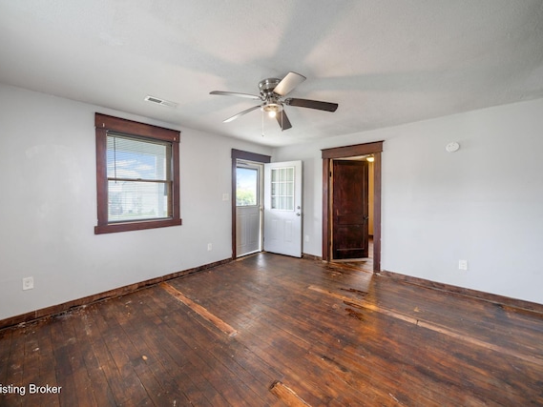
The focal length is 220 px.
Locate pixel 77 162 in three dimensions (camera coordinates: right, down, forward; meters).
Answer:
(-2.32, -0.49, 2.52)

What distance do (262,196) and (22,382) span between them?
4273 millimetres

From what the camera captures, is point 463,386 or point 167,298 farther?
point 167,298

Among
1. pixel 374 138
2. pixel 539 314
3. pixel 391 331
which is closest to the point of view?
pixel 391 331

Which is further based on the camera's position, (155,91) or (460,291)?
(460,291)

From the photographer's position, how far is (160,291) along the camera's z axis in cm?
299

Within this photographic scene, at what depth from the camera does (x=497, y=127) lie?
2.92 meters

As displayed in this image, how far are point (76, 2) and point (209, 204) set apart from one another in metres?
3.01

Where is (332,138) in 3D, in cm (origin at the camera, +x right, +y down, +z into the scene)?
(116, -125, 432)

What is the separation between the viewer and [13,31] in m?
1.41

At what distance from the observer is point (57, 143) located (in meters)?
2.38

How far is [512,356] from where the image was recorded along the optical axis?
1.95 meters

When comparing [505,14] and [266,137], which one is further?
[266,137]

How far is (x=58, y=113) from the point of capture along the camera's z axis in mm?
2382

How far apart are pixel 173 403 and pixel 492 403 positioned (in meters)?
2.06

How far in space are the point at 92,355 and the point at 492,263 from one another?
4526 mm

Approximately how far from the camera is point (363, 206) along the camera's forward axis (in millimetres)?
4701

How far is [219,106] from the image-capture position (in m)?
2.69

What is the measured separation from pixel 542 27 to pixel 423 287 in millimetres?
3051

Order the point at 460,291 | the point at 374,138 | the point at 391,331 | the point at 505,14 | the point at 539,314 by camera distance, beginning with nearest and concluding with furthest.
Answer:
1. the point at 505,14
2. the point at 391,331
3. the point at 539,314
4. the point at 460,291
5. the point at 374,138

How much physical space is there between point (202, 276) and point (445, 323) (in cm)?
316

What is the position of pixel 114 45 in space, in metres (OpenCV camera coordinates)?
(-1.17, -1.18, 1.58)

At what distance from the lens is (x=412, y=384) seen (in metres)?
1.62
